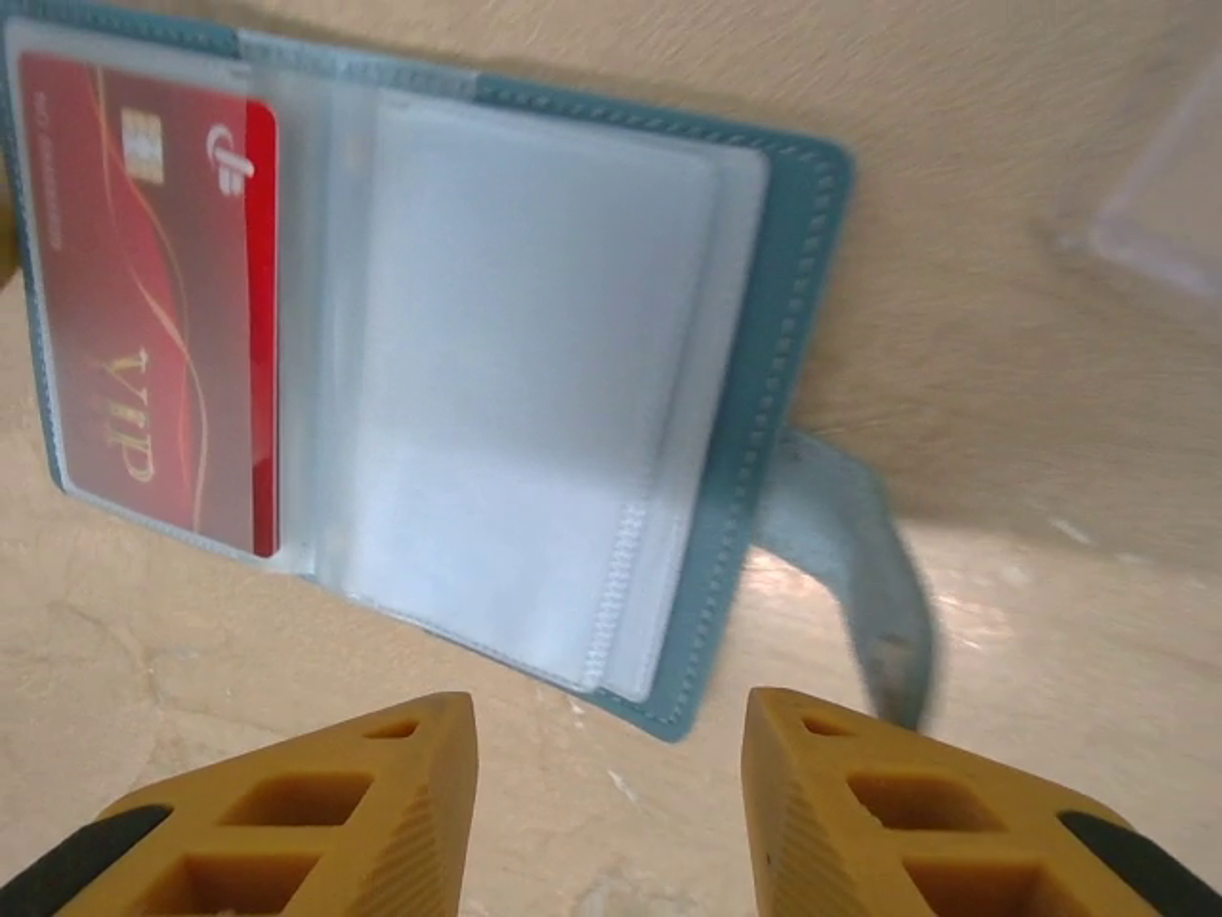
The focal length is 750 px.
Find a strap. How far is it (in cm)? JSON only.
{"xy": [825, 520], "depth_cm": 12.2}
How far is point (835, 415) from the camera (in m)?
0.117
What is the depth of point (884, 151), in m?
0.104
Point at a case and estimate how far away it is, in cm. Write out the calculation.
Pixel: (434, 342)
Edges: (413, 621), (518, 81)
Span in pixels = √((518 − 413)² + (621 − 81)²) = 550 px
Physical span ≈ 9.9 cm
Depth = focal length × physical span / span in pixels = 750 × 9.9 / 550 = 13.5 cm
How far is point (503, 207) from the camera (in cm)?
11.8
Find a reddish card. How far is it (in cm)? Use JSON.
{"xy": [149, 170], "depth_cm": 13.0}
